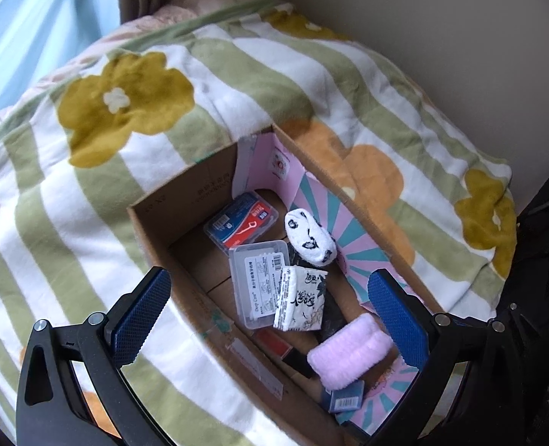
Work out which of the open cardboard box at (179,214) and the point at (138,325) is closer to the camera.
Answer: the point at (138,325)
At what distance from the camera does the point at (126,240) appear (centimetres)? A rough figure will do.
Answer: 26 cm
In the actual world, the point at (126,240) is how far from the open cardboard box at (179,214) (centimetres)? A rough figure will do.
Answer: 10 cm
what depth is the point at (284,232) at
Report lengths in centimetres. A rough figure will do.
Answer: 30 cm
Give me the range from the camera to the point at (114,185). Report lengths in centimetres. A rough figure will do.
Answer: 25 cm
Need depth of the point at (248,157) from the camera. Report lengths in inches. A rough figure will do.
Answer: 10 in
